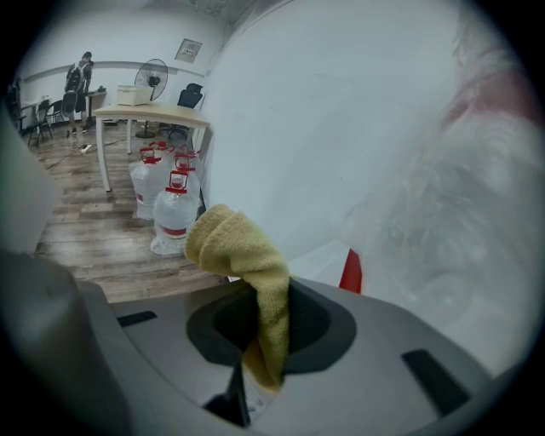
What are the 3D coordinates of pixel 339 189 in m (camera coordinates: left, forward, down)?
(-0.144, 0.267, -0.058)

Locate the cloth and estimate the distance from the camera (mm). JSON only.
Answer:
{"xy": [248, 255], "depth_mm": 84}

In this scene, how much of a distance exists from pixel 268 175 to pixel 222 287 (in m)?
0.413

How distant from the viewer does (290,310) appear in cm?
8.7

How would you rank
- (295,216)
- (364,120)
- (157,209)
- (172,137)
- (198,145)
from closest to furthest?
1. (364,120)
2. (295,216)
3. (157,209)
4. (198,145)
5. (172,137)

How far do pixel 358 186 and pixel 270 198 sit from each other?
274mm

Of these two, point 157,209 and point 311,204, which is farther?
point 157,209

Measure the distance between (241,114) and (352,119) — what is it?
63.2cm

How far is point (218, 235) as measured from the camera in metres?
0.081

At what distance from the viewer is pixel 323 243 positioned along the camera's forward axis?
29.5cm

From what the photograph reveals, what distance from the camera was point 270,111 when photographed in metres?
0.437

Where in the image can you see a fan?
(153, 77)

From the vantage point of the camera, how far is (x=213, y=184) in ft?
2.893

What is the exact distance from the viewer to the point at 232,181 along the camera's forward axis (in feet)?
2.128

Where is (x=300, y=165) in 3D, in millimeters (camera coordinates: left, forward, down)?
(-72, 344, -140)

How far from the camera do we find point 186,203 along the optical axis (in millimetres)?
640

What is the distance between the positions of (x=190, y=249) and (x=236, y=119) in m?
0.838

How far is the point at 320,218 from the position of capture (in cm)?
30.1

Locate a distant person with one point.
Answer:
(83,73)

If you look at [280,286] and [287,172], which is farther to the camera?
[287,172]
